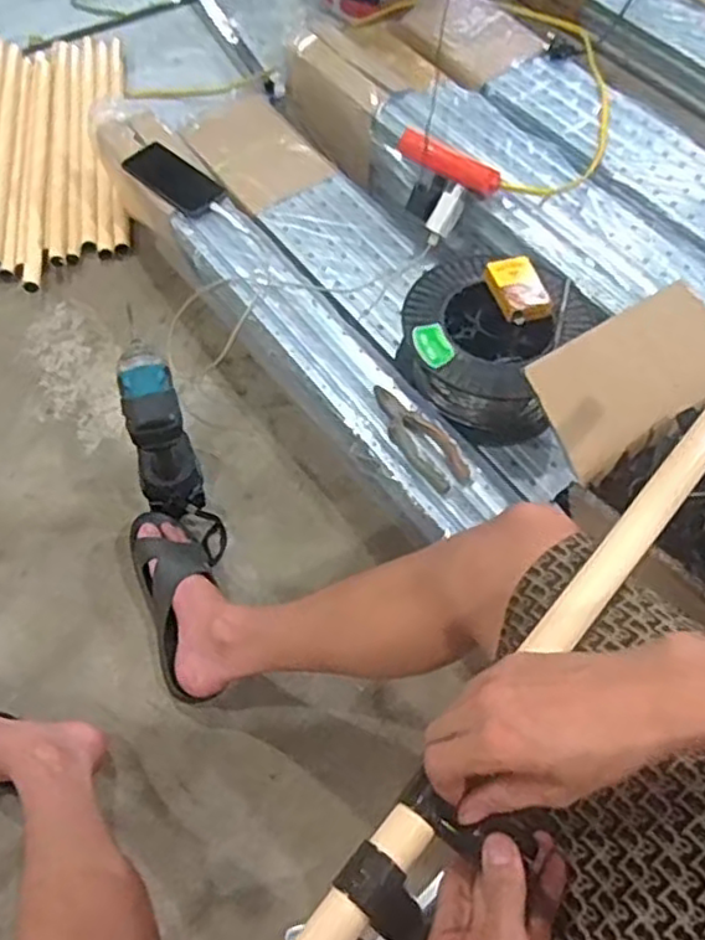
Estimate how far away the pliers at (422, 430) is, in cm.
93.3
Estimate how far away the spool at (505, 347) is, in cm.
103.0
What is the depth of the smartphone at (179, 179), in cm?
114.8
